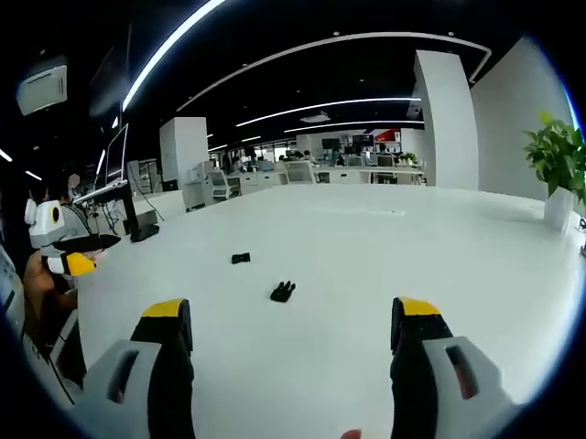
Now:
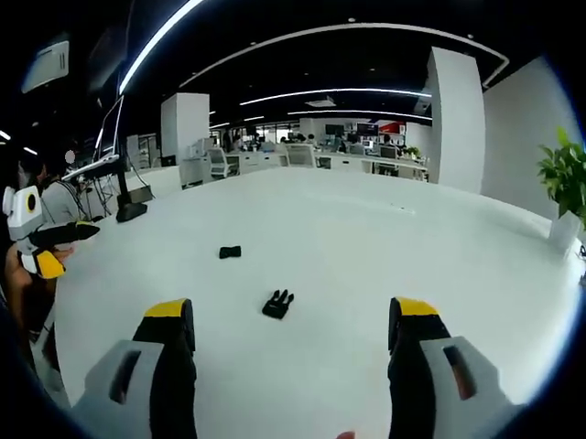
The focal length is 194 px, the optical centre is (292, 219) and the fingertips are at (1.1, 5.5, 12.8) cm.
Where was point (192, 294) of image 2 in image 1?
[198, 299]
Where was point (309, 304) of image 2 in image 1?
[311, 307]
